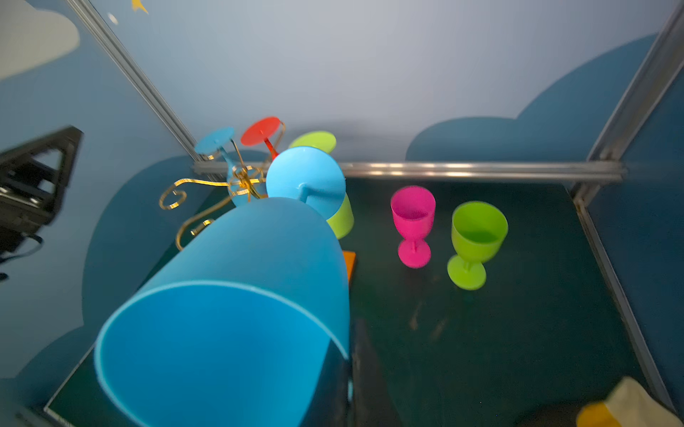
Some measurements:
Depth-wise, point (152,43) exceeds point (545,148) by 5.5 inches.
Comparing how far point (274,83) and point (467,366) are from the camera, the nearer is point (467,366).
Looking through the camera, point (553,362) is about 15.7 inches away.
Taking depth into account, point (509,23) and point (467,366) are 22.2 inches apart.
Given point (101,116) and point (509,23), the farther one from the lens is point (101,116).
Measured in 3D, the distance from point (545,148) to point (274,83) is 26.8 inches.
